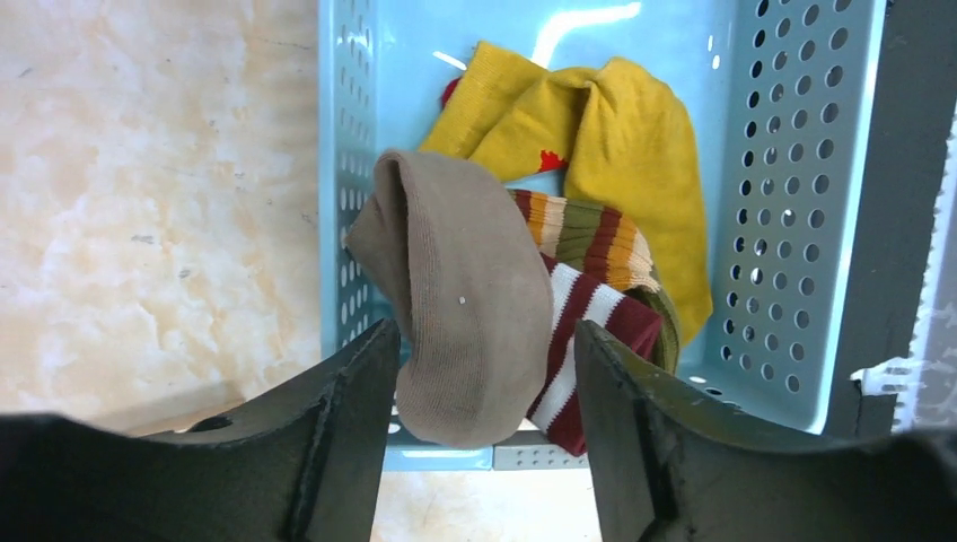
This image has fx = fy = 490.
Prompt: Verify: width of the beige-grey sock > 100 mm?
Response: No.

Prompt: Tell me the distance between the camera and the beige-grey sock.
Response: 159 mm.

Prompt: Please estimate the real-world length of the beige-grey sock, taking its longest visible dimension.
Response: 110 mm.

